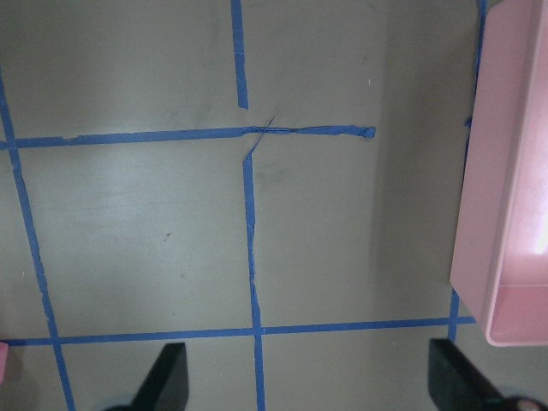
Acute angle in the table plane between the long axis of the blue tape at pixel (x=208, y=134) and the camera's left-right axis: 2°
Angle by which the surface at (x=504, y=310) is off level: 88°
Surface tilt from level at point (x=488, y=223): 85°
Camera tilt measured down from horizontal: 74°
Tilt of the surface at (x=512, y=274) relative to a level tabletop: 0°
